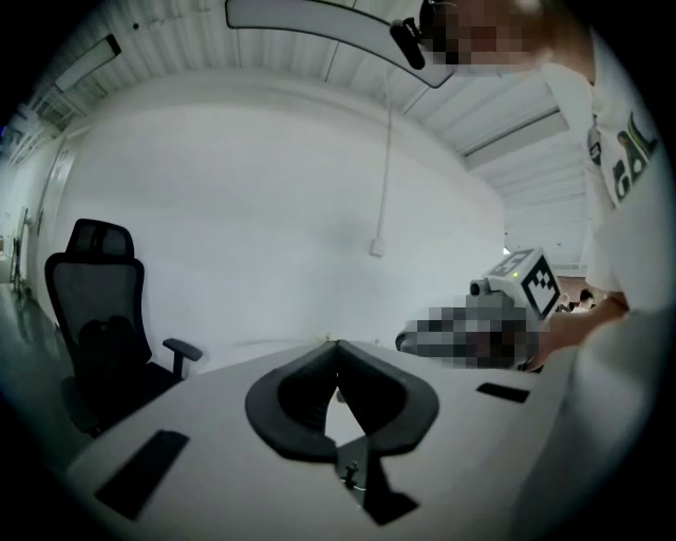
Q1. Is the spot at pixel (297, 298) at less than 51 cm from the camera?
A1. nope

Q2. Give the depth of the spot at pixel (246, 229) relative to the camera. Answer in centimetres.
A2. 70.2 cm

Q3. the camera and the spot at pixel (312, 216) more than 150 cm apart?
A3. nope

